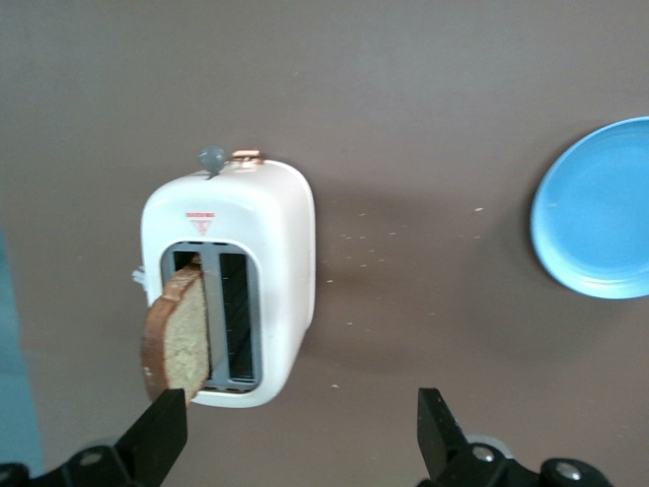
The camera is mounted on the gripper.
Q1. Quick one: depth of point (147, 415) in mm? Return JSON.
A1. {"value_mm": 128}

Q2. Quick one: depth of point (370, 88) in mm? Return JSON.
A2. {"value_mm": 431}

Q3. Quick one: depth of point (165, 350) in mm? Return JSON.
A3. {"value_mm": 289}

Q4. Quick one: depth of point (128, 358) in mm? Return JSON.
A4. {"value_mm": 574}

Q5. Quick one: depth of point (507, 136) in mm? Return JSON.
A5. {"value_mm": 430}

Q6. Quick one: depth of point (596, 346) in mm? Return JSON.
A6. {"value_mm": 492}

